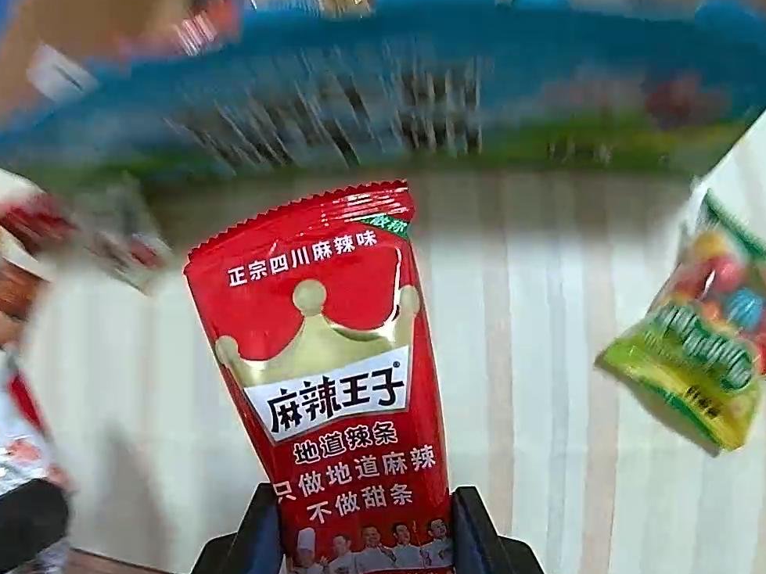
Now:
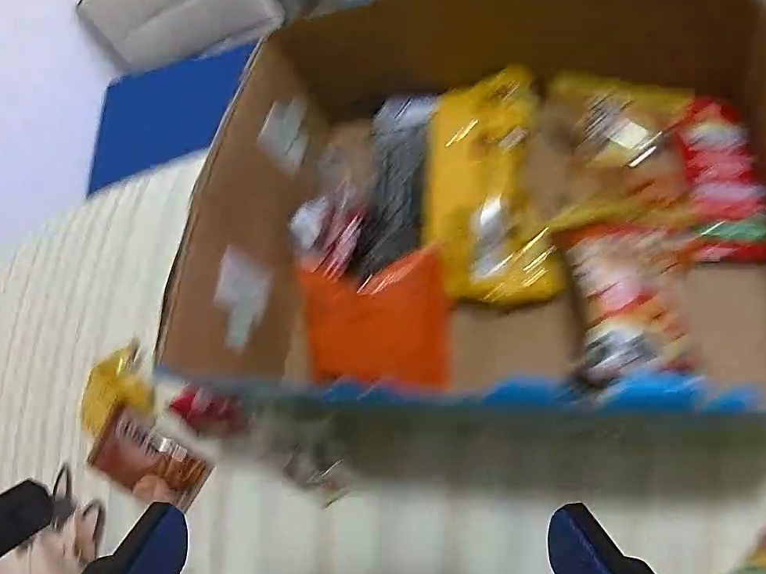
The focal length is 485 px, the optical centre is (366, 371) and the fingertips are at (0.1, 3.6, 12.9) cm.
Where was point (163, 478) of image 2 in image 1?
[2, 307]
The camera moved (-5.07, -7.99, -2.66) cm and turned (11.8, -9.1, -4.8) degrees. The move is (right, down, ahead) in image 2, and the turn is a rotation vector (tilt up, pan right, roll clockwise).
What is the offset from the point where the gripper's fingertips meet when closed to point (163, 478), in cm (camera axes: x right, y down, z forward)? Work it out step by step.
Match in image 1: (2, 307)
Lens distortion: too large to triangulate
Estimated depth ≈ 32.2 cm
Right of the camera ≈ -14.7 cm
Down from the camera ≈ 7.7 cm
From the fingertips = (right, down, depth) - fingertips = (-14.7, 7.7, 32.2) - (0.1, 3.6, 12.9) = (-14.8, 4.1, 19.3) cm
Would the fingertips close on that exact spot? no
